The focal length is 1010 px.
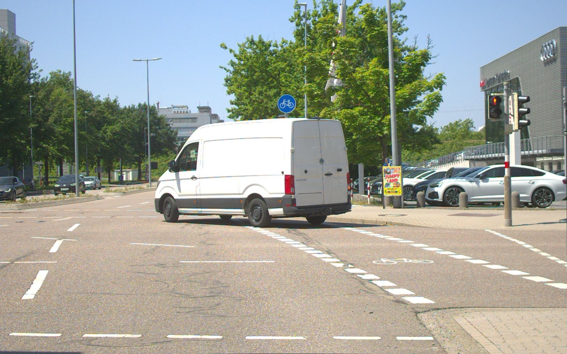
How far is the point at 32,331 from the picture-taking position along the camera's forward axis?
8.90 meters

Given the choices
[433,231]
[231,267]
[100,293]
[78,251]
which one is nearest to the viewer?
[100,293]

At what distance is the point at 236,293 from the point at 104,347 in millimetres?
3417

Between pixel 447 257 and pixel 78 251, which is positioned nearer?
pixel 447 257

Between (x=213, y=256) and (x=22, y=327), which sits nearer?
(x=22, y=327)

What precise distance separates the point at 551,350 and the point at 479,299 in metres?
2.94

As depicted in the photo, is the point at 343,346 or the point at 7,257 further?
the point at 7,257

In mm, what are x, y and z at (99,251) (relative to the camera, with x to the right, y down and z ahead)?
(-3017, 1292, 16809)

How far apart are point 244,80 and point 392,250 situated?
5258 centimetres

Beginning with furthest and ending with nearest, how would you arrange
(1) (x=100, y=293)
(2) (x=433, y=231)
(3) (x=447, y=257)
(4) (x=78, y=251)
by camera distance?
(2) (x=433, y=231)
(4) (x=78, y=251)
(3) (x=447, y=257)
(1) (x=100, y=293)

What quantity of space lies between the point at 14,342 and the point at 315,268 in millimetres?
6211

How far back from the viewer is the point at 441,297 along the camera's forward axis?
11.2 meters

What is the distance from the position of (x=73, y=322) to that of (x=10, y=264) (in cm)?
574

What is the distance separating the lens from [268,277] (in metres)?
13.1

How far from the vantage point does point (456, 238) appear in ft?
63.5

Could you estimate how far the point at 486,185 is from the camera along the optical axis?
1274 inches

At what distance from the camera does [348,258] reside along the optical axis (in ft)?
49.5

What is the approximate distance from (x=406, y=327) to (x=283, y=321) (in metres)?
1.14

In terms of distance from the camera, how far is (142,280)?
12730mm

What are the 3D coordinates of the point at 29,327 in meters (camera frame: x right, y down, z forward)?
(-2.26, 1.37, 9.10)

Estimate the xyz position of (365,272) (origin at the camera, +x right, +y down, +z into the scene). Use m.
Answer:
(1.12, 1.32, 13.56)

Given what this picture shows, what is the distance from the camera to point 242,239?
64.1 ft

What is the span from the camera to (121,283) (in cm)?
1238
